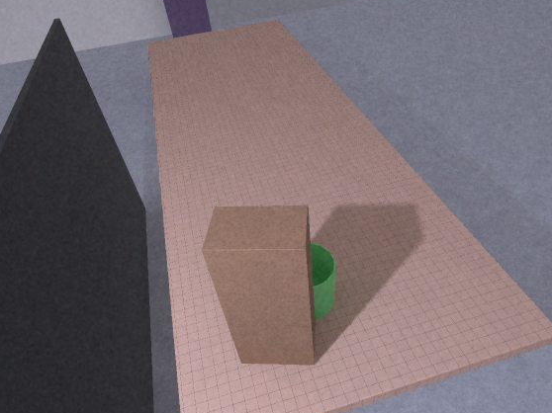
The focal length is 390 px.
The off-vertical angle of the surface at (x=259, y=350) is 0 degrees.
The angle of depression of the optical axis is 40 degrees.
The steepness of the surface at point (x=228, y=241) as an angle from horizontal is 0 degrees.
